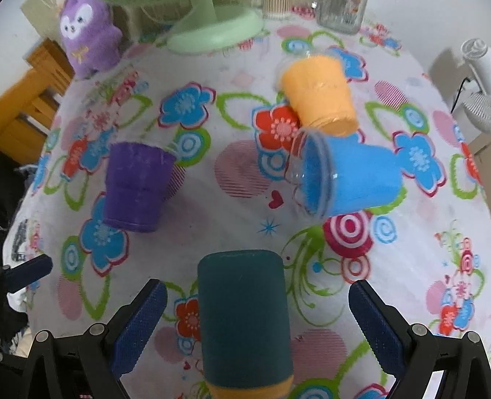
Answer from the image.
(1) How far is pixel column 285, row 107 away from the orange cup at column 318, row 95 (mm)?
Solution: About 67 mm
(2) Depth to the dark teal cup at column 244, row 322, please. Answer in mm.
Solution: About 126 mm
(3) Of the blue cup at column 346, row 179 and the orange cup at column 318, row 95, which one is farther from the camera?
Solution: The orange cup
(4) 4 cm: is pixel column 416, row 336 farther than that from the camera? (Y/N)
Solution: Y
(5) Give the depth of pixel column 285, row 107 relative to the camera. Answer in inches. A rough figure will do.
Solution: About 10 in
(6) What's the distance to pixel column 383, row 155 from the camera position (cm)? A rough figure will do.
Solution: About 15 cm
